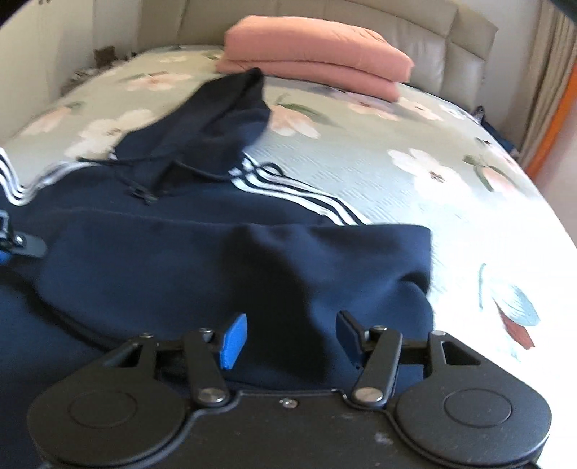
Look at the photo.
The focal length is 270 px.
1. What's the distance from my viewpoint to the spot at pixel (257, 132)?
Roughly 35.4 centimeters.
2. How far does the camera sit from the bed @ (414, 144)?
Roughly 54.5 centimeters.
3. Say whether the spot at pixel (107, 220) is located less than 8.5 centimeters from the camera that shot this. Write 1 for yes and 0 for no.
0
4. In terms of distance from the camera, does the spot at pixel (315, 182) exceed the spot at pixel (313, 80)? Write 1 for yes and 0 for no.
0
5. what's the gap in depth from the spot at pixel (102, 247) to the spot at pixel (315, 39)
Roughly 44.4 centimeters.
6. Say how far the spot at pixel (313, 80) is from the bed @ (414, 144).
Roughly 40.0 centimeters.
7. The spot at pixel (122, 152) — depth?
Roughly 30.3 centimeters.
